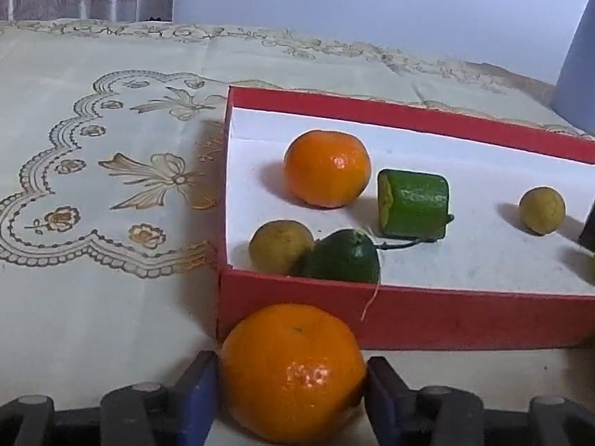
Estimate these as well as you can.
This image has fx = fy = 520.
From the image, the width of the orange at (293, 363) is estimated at 3.9 cm.
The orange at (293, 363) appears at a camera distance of 13.1 cm.
